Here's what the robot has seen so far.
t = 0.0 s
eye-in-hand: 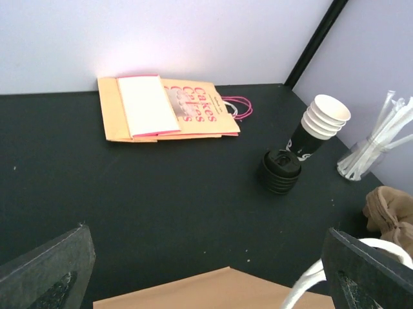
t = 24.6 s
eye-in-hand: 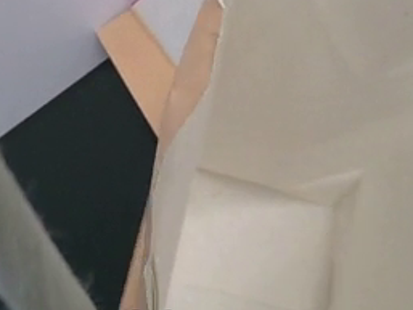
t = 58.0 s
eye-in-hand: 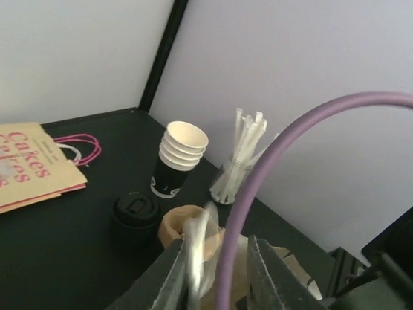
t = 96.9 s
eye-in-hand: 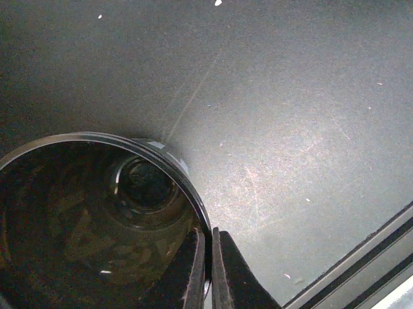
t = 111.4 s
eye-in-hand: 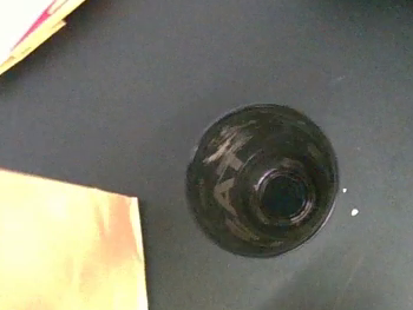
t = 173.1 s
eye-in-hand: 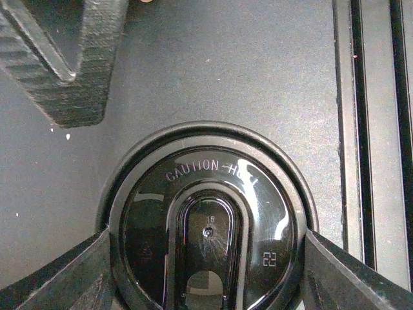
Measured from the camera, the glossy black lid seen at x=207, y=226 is 4 inches away.
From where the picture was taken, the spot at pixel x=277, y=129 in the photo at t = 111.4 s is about 11 inches away.
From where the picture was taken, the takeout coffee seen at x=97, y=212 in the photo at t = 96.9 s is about 6 inches away.
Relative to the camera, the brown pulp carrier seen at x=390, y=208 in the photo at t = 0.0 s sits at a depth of 22 inches.
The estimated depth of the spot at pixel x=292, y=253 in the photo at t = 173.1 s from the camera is 3 inches.
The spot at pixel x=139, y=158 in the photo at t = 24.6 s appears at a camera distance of 22 inches.
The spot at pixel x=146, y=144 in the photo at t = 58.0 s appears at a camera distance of 31 inches.
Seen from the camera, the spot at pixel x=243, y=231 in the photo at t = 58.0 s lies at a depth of 26 inches.
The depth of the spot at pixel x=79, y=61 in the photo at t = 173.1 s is 3 inches.
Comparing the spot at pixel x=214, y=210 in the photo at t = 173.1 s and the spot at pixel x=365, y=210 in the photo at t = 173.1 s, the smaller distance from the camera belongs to the spot at pixel x=214, y=210 in the photo at t = 173.1 s.
